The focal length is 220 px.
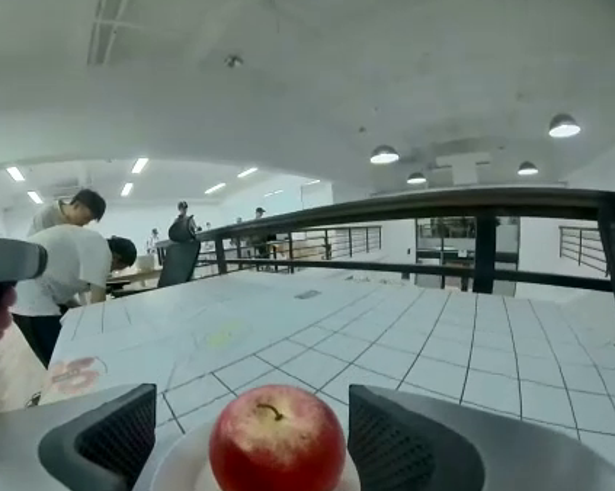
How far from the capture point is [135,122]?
6.723ft

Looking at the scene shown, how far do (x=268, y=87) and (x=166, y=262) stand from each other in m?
3.658

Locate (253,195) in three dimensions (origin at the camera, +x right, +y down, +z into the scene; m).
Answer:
(-1.324, -1.301, 5.487)

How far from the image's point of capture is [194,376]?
22.5cm

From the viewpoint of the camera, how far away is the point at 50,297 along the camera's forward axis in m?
0.501

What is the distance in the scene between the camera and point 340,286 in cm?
66.0

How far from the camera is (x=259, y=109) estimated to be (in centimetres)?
347.3

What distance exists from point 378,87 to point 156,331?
15.264 ft

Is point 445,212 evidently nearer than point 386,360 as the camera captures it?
No

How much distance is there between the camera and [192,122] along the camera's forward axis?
8.661 feet

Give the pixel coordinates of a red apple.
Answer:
(278, 451)

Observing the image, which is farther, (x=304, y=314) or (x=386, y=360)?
(x=304, y=314)

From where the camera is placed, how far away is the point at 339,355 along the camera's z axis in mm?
290

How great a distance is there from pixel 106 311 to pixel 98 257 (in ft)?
1.399

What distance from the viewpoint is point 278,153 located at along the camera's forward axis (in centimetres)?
391.8

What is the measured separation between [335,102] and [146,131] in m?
3.356

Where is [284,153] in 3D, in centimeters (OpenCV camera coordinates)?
(-37.9, -171.8, 402.2)

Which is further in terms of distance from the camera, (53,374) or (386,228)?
(386,228)
